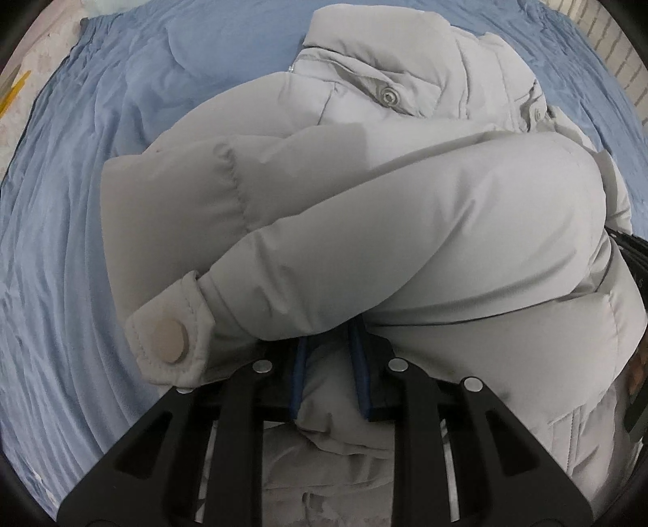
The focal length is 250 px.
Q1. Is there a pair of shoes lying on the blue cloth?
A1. No

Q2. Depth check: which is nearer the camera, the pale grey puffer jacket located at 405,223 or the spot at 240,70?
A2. pale grey puffer jacket located at 405,223

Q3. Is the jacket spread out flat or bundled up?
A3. Bundled up

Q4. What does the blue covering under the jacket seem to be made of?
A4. Wrinkled fabric

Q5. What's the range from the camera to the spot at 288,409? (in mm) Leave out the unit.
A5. 63

